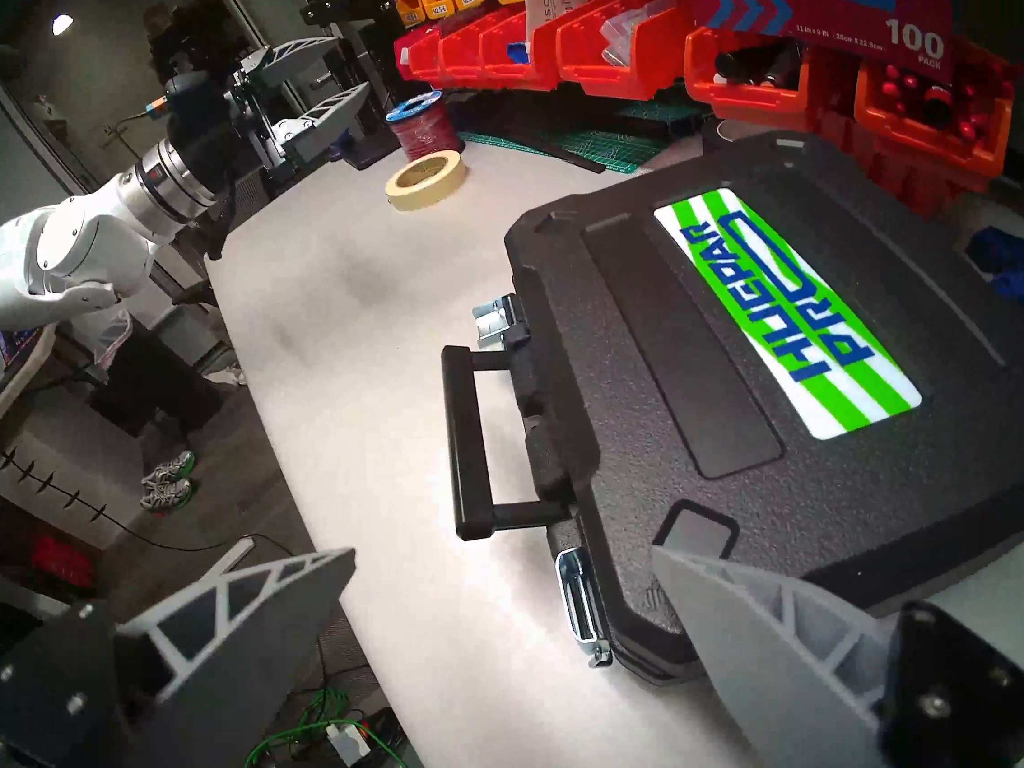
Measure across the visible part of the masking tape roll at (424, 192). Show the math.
Physical size ≈ 11.0 cm
Edge pixels: (390, 202), (461, 160)
Apparent size = √((461 − 390)² + (202 − 160)²) = 82 px
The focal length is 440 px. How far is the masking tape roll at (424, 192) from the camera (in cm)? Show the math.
Distance = focal length × physical size / apparent size = 440 × 11.0 / 82 = 59.0 cm
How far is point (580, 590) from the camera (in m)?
0.163
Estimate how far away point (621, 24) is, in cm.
35.4
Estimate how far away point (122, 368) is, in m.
1.783
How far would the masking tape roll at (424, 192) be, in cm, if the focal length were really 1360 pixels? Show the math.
Distance = focal length × physical size / apparent size = 1360 × 11.0 / 82 = 182.4 cm
